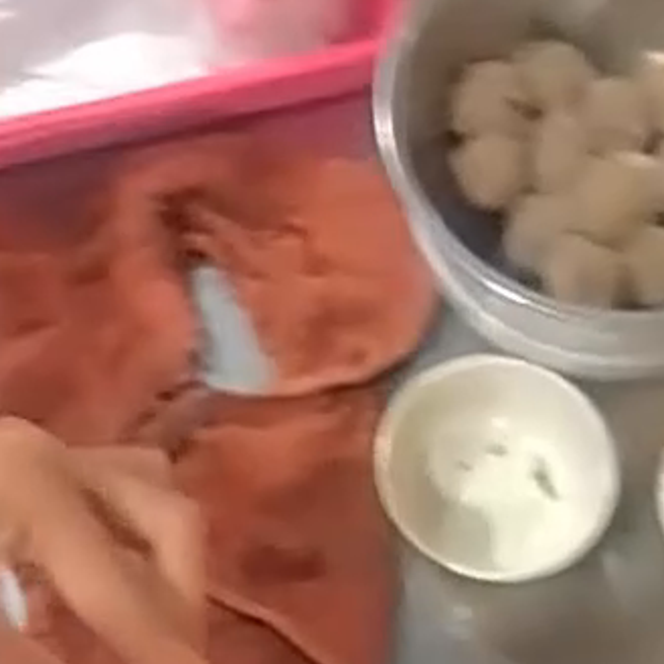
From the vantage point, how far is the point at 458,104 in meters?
0.581

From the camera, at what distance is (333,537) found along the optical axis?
566 mm

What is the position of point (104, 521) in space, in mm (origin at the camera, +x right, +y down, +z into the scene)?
(-59, 49, 359)

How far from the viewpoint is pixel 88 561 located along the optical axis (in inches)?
14.01

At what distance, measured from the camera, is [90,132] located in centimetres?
63.4

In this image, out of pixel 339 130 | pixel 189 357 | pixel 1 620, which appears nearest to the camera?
pixel 1 620

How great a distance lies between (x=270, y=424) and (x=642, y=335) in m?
0.161

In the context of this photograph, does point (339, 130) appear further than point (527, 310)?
Yes

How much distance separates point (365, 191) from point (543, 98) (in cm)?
10.9

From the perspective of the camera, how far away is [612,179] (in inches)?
22.15

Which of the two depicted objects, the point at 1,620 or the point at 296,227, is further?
the point at 296,227

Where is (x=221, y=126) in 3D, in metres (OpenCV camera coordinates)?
(-0.053, -0.099, 0.666)

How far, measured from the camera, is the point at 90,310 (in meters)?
0.624

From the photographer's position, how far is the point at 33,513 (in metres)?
0.352

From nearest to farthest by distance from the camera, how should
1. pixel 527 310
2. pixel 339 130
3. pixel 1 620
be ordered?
pixel 1 620 → pixel 527 310 → pixel 339 130

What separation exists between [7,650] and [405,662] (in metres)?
0.268

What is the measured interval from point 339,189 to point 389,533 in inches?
6.87

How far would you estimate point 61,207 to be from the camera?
2.107 feet

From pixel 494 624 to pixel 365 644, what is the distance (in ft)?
0.211

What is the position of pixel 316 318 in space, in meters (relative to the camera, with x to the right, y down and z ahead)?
(-0.007, -0.006, 0.601)

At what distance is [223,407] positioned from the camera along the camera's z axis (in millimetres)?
585

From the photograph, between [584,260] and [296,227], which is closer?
[584,260]
